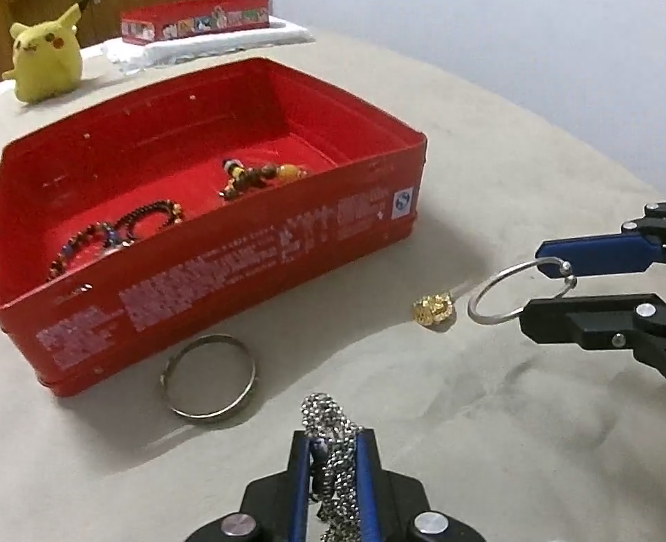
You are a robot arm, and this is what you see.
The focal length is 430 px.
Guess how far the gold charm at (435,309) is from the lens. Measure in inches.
9 in, roughly.
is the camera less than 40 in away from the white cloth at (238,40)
Yes
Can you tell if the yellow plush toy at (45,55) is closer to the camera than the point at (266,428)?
No
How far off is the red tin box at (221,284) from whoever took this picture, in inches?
Close to 8 in.
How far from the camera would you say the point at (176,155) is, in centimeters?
Looks like 36 cm.
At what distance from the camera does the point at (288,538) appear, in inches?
Its depth is about 3 in.
